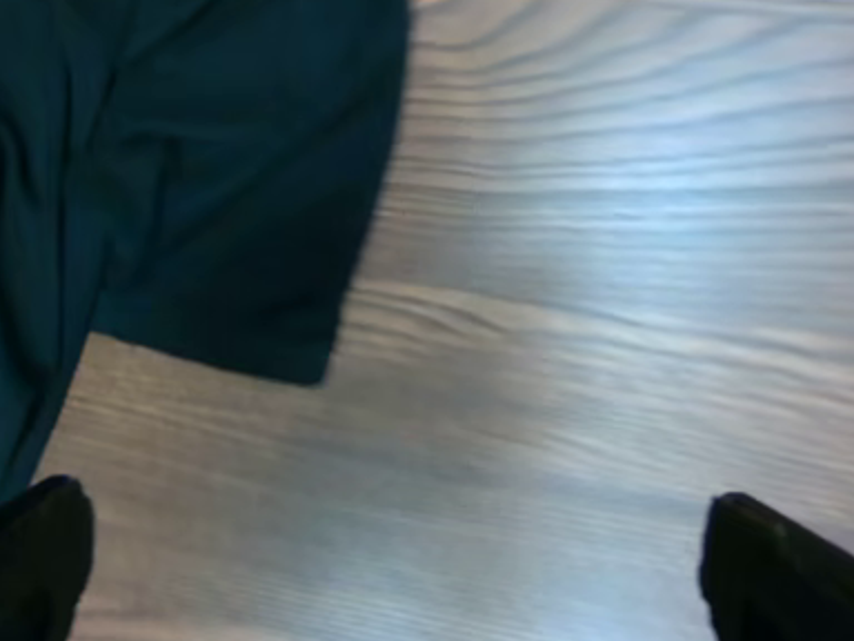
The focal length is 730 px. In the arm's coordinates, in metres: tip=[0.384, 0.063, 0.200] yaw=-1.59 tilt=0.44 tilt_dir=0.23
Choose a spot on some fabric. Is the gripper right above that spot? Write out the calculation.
Fabric: at (52, 56)
Spot straight below the gripper: (457, 328)
Offset right in the picture ~ -0.175 m
Offset up in the picture ~ 0.113 m
Picture right, in the arm's axes = (cos(yaw), sin(yaw)) = (cos(-1.59), sin(-1.59)) = (-0.019, -1.000)
Picture up, in the arm's axes = (-sin(yaw), cos(yaw)) = (1.000, -0.019)
Move = offset right * picture right + offset up * picture up = -0.175 * (-0.019, -1.000) + 0.113 * (1.000, -0.019) = (0.116, 0.173) m
Target = tip + move = (0.384, 0.063) + (0.116, 0.173) = (0.500, 0.236) m
Distance to move = sqrt(0.116**2 + 0.173**2) = 0.208 m
Lined up (within 0.02 m)? 0.208 >= 0.02, so no
